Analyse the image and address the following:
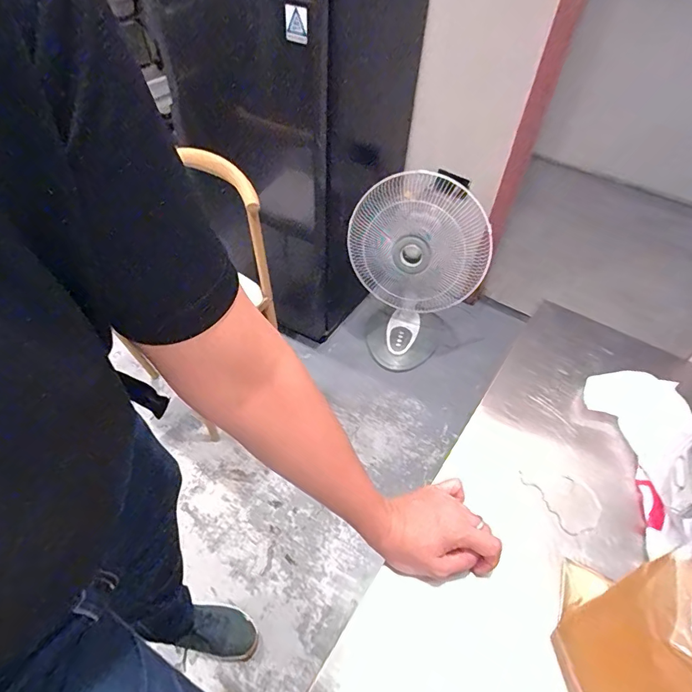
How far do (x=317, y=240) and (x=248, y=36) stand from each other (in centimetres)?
55.0

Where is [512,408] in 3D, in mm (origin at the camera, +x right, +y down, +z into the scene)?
(207, 78, 547)

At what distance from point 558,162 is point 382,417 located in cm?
175.8

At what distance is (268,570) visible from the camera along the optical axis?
3.716 feet

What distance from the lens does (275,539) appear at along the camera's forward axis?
1180 millimetres

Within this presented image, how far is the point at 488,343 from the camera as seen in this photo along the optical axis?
1605 mm

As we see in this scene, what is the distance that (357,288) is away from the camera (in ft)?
4.65

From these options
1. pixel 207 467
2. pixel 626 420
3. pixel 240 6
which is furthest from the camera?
pixel 207 467

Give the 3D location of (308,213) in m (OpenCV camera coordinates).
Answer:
(-0.115, -0.407, 1.351)

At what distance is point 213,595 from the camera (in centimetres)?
107.7

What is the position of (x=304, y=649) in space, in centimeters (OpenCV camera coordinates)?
(-9.7, 70.4, 102.4)

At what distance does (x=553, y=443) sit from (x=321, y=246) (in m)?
1.03

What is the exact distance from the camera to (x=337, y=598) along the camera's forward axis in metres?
1.09

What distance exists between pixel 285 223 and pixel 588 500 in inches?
46.80

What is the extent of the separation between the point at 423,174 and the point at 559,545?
3.322ft

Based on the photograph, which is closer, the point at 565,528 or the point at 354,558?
the point at 565,528

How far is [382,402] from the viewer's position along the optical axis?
57.29 inches

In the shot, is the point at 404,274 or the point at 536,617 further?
the point at 404,274

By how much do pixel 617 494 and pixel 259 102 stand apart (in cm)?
120.1

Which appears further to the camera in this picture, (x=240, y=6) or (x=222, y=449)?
(x=222, y=449)

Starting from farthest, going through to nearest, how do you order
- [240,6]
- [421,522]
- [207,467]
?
[207,467]
[240,6]
[421,522]

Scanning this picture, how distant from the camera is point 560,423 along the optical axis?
53.9 cm

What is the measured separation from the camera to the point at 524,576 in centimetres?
44.2
